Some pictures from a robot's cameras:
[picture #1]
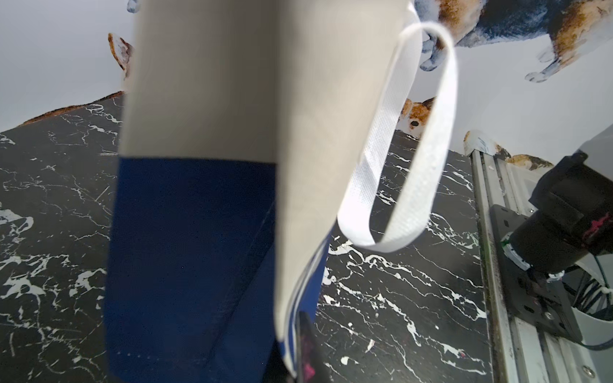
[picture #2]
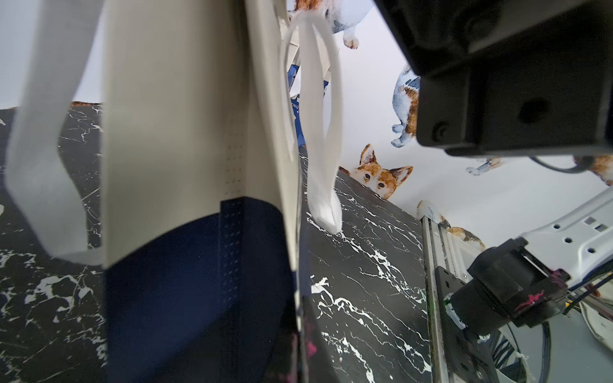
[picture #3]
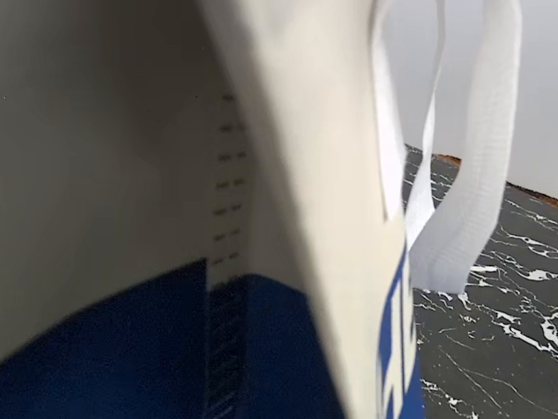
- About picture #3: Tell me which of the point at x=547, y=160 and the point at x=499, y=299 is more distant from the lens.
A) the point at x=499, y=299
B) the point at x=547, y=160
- B)
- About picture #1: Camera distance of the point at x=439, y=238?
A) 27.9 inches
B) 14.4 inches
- B)
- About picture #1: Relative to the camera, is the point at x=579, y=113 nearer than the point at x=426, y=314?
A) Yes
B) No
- B)
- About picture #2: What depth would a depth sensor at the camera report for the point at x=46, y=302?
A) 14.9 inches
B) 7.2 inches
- B)
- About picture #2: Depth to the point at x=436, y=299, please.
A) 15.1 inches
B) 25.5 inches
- A)
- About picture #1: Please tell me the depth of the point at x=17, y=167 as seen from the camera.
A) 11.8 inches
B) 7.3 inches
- A)
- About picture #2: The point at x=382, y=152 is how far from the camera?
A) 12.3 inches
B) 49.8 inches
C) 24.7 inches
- C)
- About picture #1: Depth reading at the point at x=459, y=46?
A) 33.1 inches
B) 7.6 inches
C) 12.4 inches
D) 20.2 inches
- D)
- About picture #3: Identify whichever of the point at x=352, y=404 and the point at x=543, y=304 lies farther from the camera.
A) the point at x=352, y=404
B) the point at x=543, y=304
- B)
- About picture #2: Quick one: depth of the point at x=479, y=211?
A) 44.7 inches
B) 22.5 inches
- B)
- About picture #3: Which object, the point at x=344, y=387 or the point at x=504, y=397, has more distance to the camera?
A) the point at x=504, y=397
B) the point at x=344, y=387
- A)
